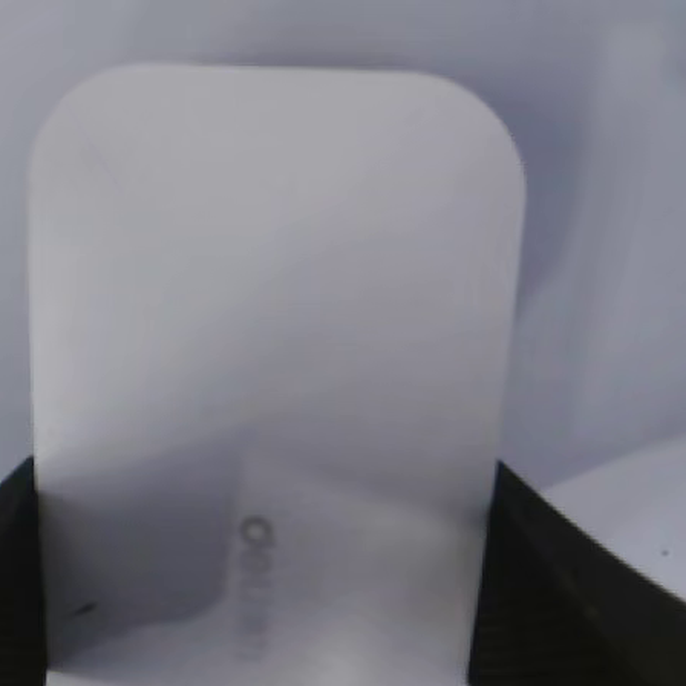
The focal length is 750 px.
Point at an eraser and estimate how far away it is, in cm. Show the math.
Location: (276, 307)
Endpoints: (32, 399), (501, 399)
Span in the image = 501 - 32 = 469 px
True span ≈ 6.1 cm
Depth = focal length · true span / span in the image = 750 · 6.1 / 469 = 9.8 cm
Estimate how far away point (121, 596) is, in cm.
10.4
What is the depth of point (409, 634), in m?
0.104
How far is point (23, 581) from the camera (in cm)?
9.7
